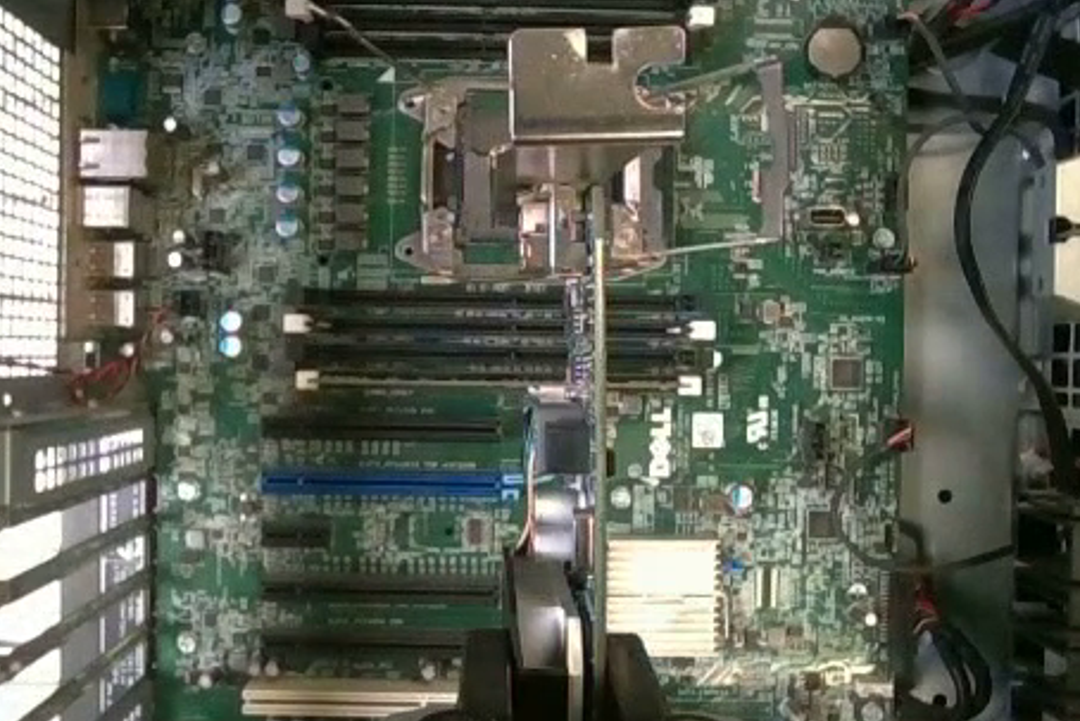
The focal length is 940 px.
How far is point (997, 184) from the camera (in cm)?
36.2
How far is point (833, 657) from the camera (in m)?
0.355
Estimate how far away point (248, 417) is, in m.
0.356
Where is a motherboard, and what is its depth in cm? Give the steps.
Position in the image: (360, 284)
Opposite edges: (143, 358), (899, 338)
Apparent size = √((899 − 143)² + (358 − 338)²) = 756 px
Real size ≈ 28.7 cm
Depth = focal length × real size / apparent size = 940 × 28.7 / 756 = 35.7 cm
